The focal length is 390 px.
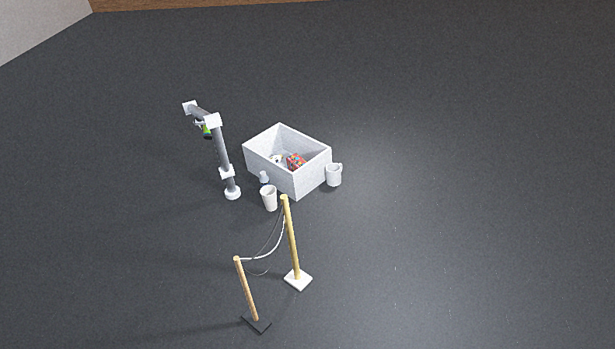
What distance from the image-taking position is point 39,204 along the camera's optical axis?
202.4 cm

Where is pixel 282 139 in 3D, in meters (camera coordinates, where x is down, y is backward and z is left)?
(-0.196, -2.156, 0.139)

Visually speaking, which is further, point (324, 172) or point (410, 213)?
point (324, 172)

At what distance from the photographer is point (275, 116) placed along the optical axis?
249.4 cm

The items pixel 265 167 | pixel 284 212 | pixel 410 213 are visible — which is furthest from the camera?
pixel 265 167

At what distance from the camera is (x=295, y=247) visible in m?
1.388

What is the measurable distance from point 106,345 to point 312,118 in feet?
5.284

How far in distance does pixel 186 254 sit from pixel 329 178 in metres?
0.746

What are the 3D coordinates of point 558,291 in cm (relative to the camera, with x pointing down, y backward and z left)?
(41.5, -139.1, -89.0)

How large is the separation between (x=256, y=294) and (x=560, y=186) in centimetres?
143.5

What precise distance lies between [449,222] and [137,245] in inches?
54.40

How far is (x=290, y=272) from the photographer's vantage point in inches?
60.50

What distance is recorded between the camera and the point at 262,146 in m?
2.078

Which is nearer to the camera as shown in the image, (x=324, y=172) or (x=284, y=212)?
(x=284, y=212)

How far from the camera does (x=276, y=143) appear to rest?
214.9 centimetres

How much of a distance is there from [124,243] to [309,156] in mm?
984

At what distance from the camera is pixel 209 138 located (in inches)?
84.46

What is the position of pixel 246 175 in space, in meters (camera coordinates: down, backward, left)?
(0.006, -2.055, 0.326)

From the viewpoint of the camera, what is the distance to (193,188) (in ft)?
6.595

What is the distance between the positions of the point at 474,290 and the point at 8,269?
6.376 feet

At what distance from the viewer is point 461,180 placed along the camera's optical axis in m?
1.880

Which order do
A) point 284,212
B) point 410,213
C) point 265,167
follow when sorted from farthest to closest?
point 265,167 → point 410,213 → point 284,212
